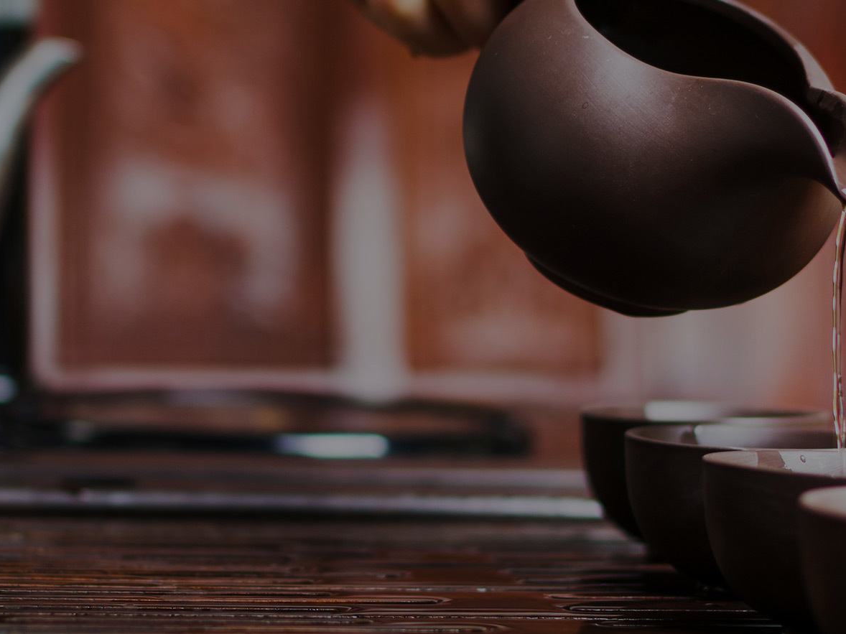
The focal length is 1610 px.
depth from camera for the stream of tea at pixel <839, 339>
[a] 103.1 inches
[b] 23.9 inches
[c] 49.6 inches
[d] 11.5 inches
[d] 11.5 inches
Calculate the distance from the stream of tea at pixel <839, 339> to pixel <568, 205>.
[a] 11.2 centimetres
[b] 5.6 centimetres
[b] 5.6 centimetres
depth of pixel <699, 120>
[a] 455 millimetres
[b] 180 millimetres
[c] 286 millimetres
[c] 286 millimetres
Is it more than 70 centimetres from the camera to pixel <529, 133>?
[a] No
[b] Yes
[a] No
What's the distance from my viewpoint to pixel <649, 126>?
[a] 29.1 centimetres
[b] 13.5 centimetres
[a] 29.1 centimetres
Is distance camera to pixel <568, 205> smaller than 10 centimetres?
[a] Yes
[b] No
[b] No
